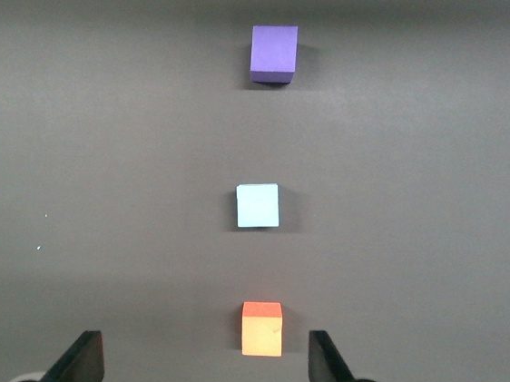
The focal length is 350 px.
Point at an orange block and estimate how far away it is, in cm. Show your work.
Location: (261, 328)
Edge pixels: (261, 355), (262, 302)
Span in pixels = √((262 − 261)² + (355 − 302)²) = 53 px
Actual span ≈ 8.2 cm
Distance = focal length × actual span / span in pixels = 350 × 8.2 / 53 = 54.2 cm
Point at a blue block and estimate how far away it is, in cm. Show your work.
Location: (258, 204)
Edge pixels: (257, 184), (258, 227)
Span in pixels = √((258 − 257)² + (227 − 184)²) = 43 px
Actual span ≈ 6.3 cm
Distance = focal length × actual span / span in pixels = 350 × 6.3 / 43 = 51.3 cm
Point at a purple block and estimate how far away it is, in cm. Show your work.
Location: (274, 53)
Edge pixels: (250, 53), (295, 55)
Span in pixels = √((295 − 250)² + (55 − 53)²) = 45 px
Actual span ≈ 6.1 cm
Distance = focal length × actual span / span in pixels = 350 × 6.1 / 45 = 47.4 cm
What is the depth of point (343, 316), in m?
0.570
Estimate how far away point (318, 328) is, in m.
0.577
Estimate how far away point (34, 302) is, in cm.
63.1
